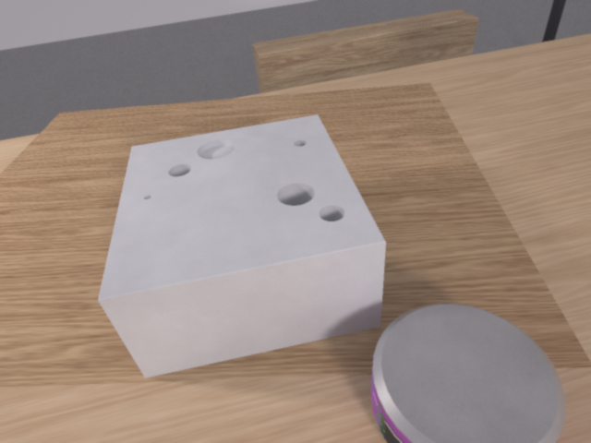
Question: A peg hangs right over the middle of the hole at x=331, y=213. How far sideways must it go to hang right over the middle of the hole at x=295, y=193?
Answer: about 1 inch

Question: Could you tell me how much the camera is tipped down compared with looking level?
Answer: about 40 degrees

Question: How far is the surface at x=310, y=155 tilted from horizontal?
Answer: about 0 degrees

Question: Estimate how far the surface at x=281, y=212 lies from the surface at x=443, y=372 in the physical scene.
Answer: about 5 inches

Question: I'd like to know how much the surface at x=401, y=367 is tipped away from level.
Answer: about 0 degrees

